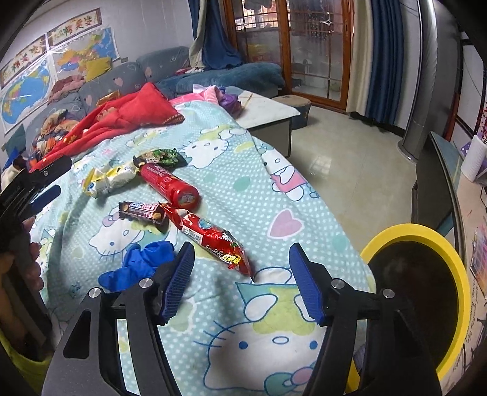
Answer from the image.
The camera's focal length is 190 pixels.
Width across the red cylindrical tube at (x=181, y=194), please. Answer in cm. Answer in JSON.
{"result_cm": 2.6}

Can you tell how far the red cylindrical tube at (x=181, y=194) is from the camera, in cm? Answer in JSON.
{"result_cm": 18.4}

